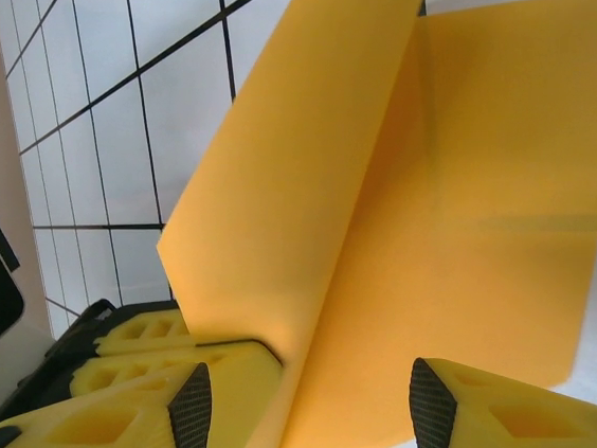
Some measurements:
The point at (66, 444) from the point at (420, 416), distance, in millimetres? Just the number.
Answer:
65
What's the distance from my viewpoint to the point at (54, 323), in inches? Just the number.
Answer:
22.5
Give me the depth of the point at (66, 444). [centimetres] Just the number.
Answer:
6.1
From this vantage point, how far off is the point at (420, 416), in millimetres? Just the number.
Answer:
86
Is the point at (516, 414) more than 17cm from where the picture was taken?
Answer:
No
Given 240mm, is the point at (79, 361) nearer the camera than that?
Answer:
Yes
